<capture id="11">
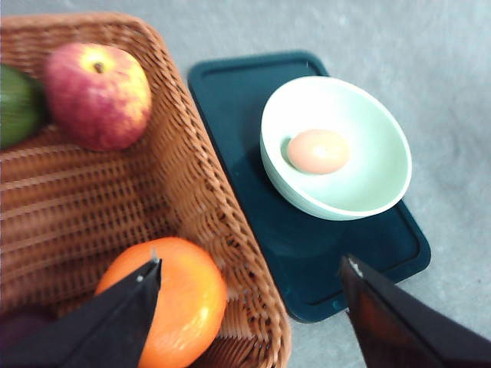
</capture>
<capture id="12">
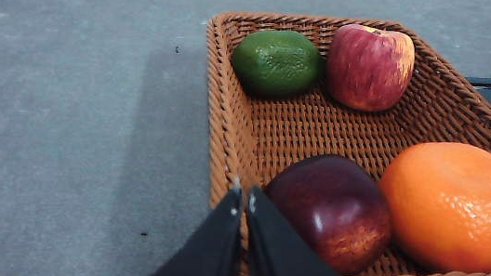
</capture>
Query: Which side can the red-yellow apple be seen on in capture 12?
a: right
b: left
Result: a
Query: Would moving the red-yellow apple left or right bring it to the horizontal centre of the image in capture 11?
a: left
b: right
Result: b
